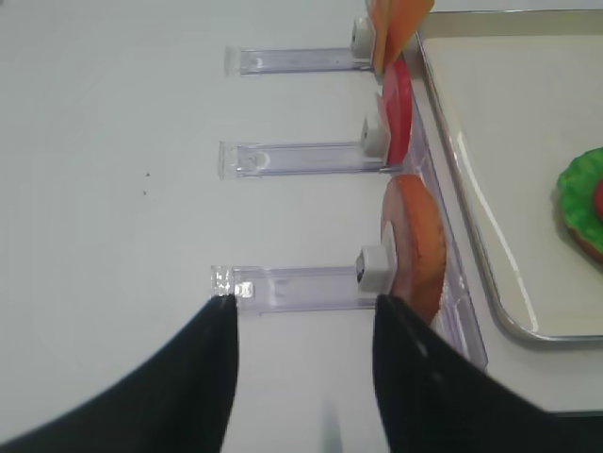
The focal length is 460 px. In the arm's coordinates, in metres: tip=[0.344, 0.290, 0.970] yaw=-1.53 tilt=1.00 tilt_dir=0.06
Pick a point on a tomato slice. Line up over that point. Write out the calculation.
Tomato slice: pixel (398, 111)
Spot straight below the gripper: (314, 443)
Error right in the picture ≈ 0.070 m
Error up in the picture ≈ 0.211 m
Picture right, in the arm's axes = (cos(yaw), sin(yaw)) = (cos(-1.53), sin(-1.53)) = (0.041, -0.999)
Picture up, in the arm's axes = (-sin(yaw), cos(yaw)) = (0.999, 0.041)
Move = error right × picture right + error up × picture up = 0.070 × (0.041, -0.999) + 0.211 × (0.999, 0.041) = (0.214, -0.061) m
Goal = tip + move = (0.344, 0.290) + (0.214, -0.061) = (0.558, 0.229) m
Length of the move = √(0.214² + (-0.061)²) = 0.223 m
Already lined up (within 0.02 m)? 0.223 ≥ 0.02, so no
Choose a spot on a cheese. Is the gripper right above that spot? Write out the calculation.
Cheese: pixel (394, 24)
Spot straight below the gripper: (314, 443)
Error right in the picture ≈ 0.086 m
Error up in the picture ≈ 0.348 m
Picture right, in the arm's axes = (cos(yaw), sin(yaw)) = (cos(-1.53), sin(-1.53)) = (0.041, -0.999)
Picture up, in the arm's axes = (-sin(yaw), cos(yaw)) = (0.999, 0.041)
Move = error right × picture right + error up × picture up = 0.086 × (0.041, -0.999) + 0.348 × (0.999, 0.041) = (0.351, -0.072) m
Goal = tip + move = (0.344, 0.290) + (0.351, -0.072) = (0.695, 0.218) m
Length of the move = √(0.351² + (-0.072)²) = 0.358 m
Lined up (within 0.02 m)? 0.358 ≥ 0.02, so no
